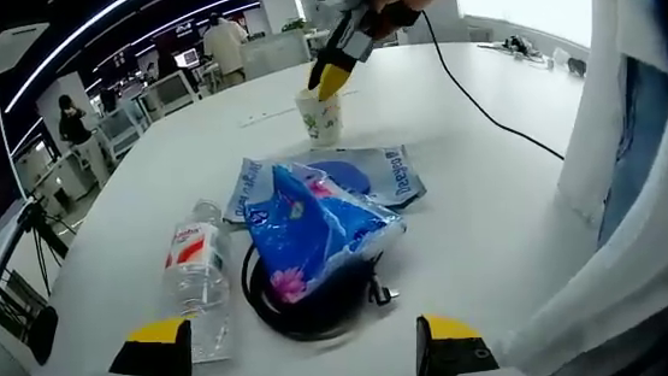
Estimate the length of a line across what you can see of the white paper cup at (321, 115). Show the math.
Actual size ≈ 5.4 cm
Edge pixels: (303, 121), (339, 111)
Size in pixels = sqrt((339 - 303)^2 + (121 - 111)^2) = 37 px
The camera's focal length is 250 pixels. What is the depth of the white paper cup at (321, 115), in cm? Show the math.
Distance = focal length * actual size / size in pixels = 250 * 5.4 / 37 = 36.5 cm
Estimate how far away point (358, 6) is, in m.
0.22
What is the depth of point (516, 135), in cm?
28.8
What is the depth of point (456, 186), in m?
0.25
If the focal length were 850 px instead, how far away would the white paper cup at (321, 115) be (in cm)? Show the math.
Distance = focal length * actual size / size in pixels = 850 * 5.4 / 37 = 124.1 cm
